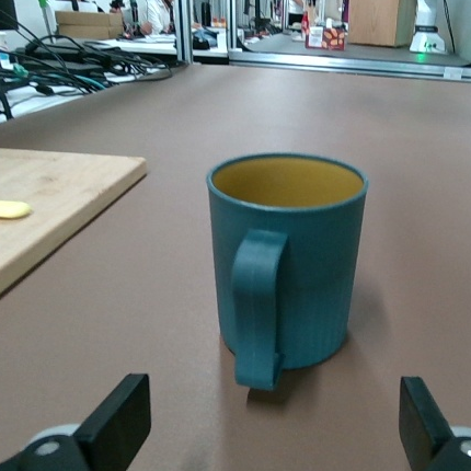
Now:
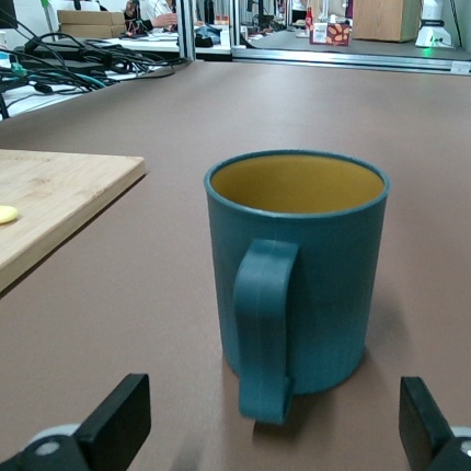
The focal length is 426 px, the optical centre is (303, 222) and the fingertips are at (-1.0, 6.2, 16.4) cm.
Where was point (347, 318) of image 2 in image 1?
[331, 301]
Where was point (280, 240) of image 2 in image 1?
[272, 230]
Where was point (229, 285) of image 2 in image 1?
[227, 269]
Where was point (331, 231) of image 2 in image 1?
[316, 223]
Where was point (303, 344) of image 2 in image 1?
[291, 324]
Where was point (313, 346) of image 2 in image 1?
[300, 326]
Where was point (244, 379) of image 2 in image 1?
[239, 353]
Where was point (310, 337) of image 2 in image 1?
[297, 318]
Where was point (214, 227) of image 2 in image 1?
[214, 219]
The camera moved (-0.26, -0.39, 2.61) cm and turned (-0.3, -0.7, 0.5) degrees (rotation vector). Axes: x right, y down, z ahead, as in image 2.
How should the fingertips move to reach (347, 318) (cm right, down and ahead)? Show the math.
Same point in image 1: (331, 301)
Lens distortion: small
Corrected for the turn = (331, 301) rotated by (0.3, 0.7, -0.5) degrees = (337, 298)
Shift in y = 298 − 318 = -20 px
Pixels from centre = 298 − 222 = 76 px
Depth = (focal length × move down − pixels from centre × move ahead) ÷ shift = (426 × (-0.39) − 76 × 2.61) ÷ (-20) = (-166.14 − 198.36) ÷ (-20) = -364.5 ÷ (-20) = 18.2 cm
Right of the camera = (x − centre x) × depth ÷ focal length = (347 − 303) × 18.2 ÷ 426 = 1.9 cm
Down from the camera = (y − centre y) × depth ÷ focal length = (318 − 222) × 18.2 ÷ 426 = 4.1 cm
Offset = (right, down, depth) − fingertips = (1.9, 4.1, 18.2) − (-1.0, 6.2, 16.4) = (2.9, -2.1, 1.8) cm
Is that point where the fingertips would close? no
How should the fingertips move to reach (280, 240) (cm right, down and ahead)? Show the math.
Same point in image 1: (272, 230)
Lens distortion: small
Corrected for the turn = (272, 230) rotated by (0.3, 0.7, -0.5) degrees = (277, 228)
Shift in y = 228 − 240 = -12 px
Pixels from centre = 228 − 222 = 6 px
Depth = (focal length × move down − pixels from centre × move ahead) ÷ shift = (426 × (-0.39) − 6 × 2.61) ÷ (-12) = (-166.14 − 15.66) ÷ (-12) = -181.8 ÷ (-12) = 15.2 cm
Right of the camera = (x − centre x) × depth ÷ focal length = (280 − 303) × 15.2 ÷ 426 = -0.8 cm
Down from the camera = (y − centre y) × depth ÷ focal length = (240 − 222) × 15.2 ÷ 426 = 0.6 cm
Offset = (right, down, depth) − fingertips = (-0.8, 0.6, 15.2) − (-1.0, 6.2, 16.4) = (0.2, -5.6, -1.2) cm
Is that point where the fingertips would close? no
